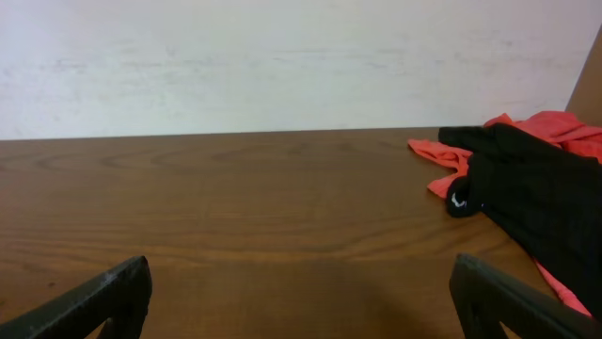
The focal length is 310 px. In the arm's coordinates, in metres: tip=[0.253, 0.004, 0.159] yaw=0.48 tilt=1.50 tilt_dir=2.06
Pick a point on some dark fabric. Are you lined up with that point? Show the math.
Dark fabric: pixel (531, 184)
Where the gripper would land if it went straight down: below the image
Error right in the image ≈ 0.280 m
Error up in the image ≈ 0.256 m
Image right, in the arm's axes = (cos(yaw), sin(yaw)) = (cos(0.48), sin(0.48)) = (0.887, 0.462)
Image up, in the arm's axes = (-sin(yaw), cos(yaw)) = (-0.462, 0.887)
Move = error right × image right + error up × image up = 0.280 × (0.887, 0.462) + 0.256 × (-0.462, 0.887) = (0.130, 0.356) m
Target = tip + move = (0.253, 0.004) + (0.130, 0.356) = (0.383, 0.360) m
Distance to move = √(0.130² + 0.356²) = 0.379 m
Lined up (within 0.02 m)? 0.379 ≥ 0.02, so no
